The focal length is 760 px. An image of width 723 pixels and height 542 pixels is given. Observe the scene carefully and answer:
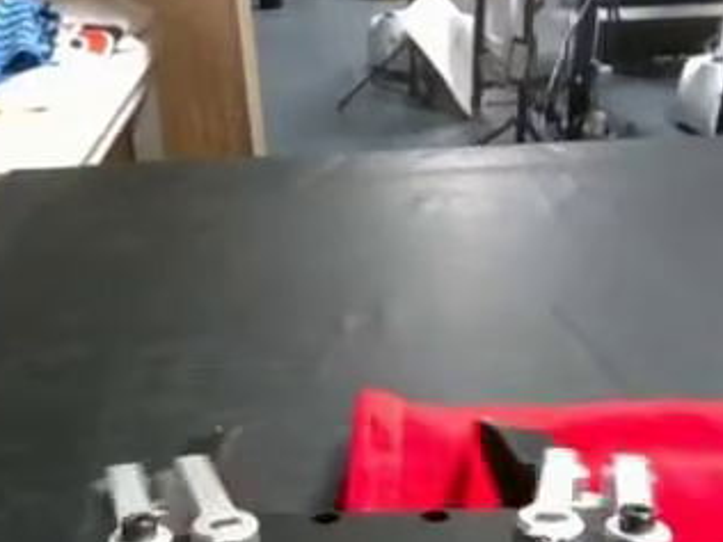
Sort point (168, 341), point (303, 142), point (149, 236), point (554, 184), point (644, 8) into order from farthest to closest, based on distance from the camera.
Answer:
point (644, 8), point (303, 142), point (554, 184), point (149, 236), point (168, 341)

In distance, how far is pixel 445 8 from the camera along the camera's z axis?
10.410 feet

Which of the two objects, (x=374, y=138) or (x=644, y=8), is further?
(x=644, y=8)

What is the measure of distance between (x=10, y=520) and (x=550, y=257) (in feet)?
0.926

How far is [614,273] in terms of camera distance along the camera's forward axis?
0.387 m

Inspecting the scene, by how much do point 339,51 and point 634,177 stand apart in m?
3.858

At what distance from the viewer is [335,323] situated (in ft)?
1.146

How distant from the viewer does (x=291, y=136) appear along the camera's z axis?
2989 mm

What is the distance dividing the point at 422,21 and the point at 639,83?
1086mm

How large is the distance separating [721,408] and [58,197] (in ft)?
1.320

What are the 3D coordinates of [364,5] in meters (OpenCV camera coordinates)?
(0.019, -1.852, 5.231)

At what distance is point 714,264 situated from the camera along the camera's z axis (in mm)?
394

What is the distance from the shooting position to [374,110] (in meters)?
3.212

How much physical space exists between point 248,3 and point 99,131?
11.80 inches

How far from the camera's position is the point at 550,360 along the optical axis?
1.062 ft

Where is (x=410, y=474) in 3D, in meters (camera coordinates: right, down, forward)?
(0.017, 0.072, 0.270)

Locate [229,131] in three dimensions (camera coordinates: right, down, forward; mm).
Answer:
(-175, -185, 990)

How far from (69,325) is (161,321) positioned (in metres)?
0.043

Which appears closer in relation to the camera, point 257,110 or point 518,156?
point 518,156

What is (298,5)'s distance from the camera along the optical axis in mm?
5316

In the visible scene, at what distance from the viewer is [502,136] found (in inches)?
106.30

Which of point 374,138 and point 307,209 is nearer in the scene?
point 307,209

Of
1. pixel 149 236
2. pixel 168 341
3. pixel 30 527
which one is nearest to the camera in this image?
pixel 30 527
